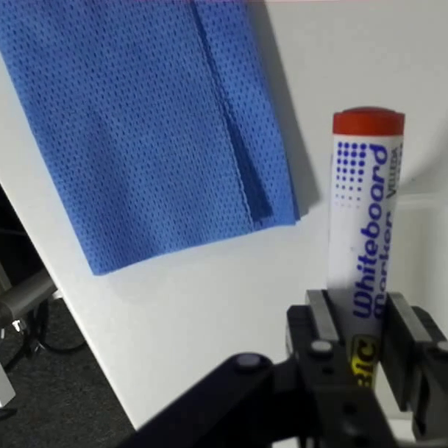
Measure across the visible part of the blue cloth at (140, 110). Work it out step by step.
Actual size ≈ 12.9 cm
Endpoints: (35, 139), (264, 78)
Apparent size = √((264 − 35)² + (139 − 78)²) = 237 px
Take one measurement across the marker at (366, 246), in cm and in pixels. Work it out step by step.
Actual size ≈ 1.7 cm
Endpoints: (329, 244), (389, 248)
Apparent size = √((389 − 329)² + (248 − 244)²) = 60 px
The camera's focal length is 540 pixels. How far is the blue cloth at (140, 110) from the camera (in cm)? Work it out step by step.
Distance from the camera = focal length × actual size ÷ apparent size = 540 × 12.9 ÷ 237 = 29.4 cm
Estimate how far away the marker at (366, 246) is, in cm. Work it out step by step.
Distance from the camera = focal length × actual size ÷ apparent size = 540 × 1.7 ÷ 60 = 15.3 cm
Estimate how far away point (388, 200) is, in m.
0.15
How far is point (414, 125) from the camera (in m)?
0.28
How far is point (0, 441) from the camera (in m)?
1.65
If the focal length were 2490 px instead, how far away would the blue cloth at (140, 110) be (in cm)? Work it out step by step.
Distance from the camera = focal length × actual size ÷ apparent size = 2490 × 12.9 ÷ 237 = 135.5 cm
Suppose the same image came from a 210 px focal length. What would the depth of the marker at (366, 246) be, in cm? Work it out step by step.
Distance from the camera = focal length × actual size ÷ apparent size = 210 × 1.7 ÷ 60 = 6.0 cm
